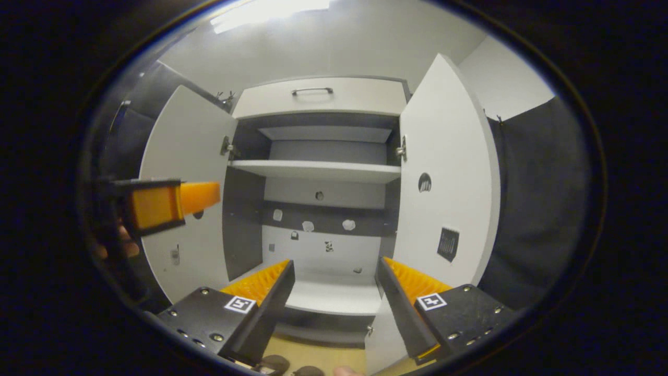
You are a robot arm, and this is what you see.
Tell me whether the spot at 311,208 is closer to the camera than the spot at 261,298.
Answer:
No
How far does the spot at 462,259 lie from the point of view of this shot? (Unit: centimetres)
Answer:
11.9 centimetres
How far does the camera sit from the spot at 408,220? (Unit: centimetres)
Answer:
29.0 centimetres
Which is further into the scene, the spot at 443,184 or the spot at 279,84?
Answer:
The spot at 279,84
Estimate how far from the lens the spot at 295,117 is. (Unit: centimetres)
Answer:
40.0 centimetres
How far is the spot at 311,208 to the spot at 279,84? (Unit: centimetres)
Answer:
50.7 centimetres
